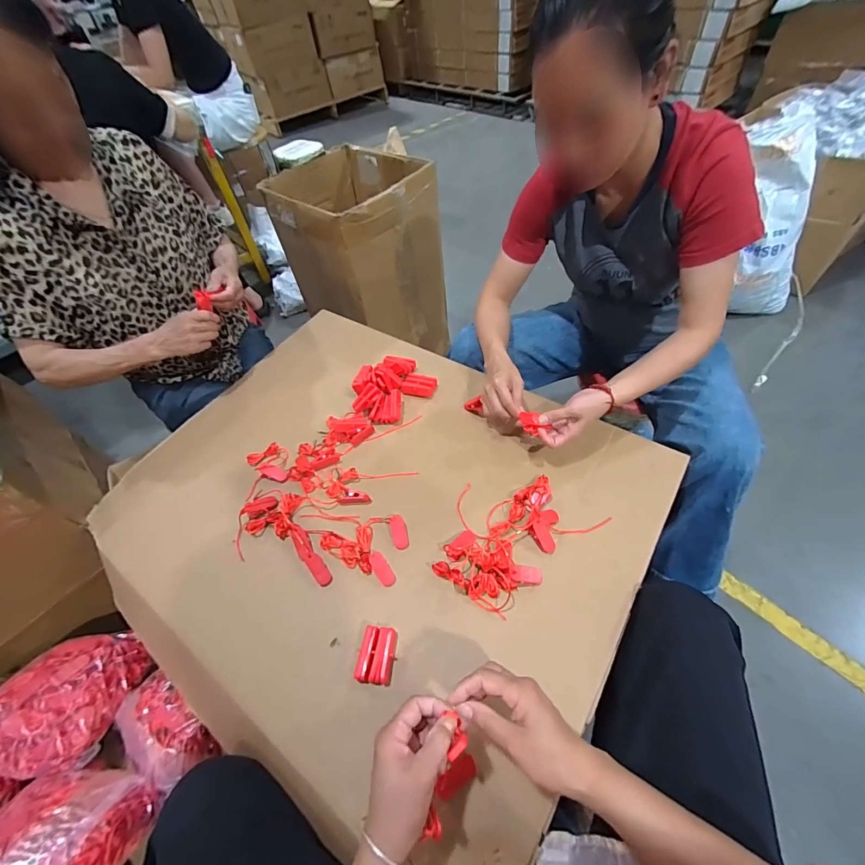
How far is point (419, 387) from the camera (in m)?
0.757
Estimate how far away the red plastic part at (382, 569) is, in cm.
55.2
